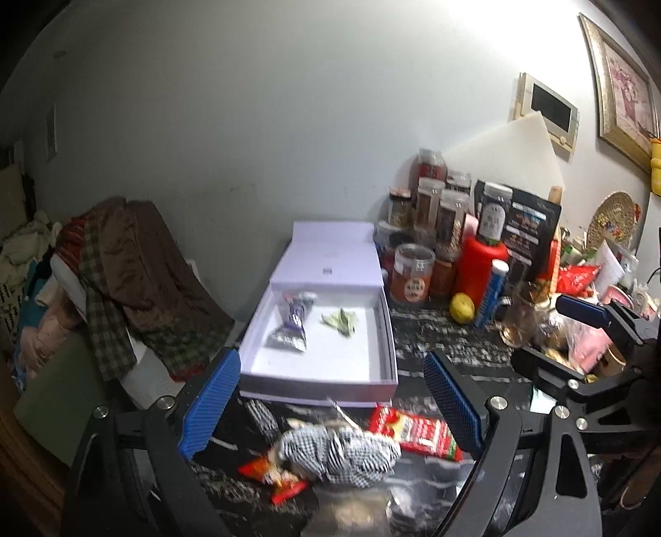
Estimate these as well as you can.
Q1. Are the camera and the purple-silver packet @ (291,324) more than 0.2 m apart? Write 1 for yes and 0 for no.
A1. 1

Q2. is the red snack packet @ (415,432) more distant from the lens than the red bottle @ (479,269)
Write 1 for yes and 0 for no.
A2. 0

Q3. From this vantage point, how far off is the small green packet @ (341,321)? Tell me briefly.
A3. Around 0.46 m.

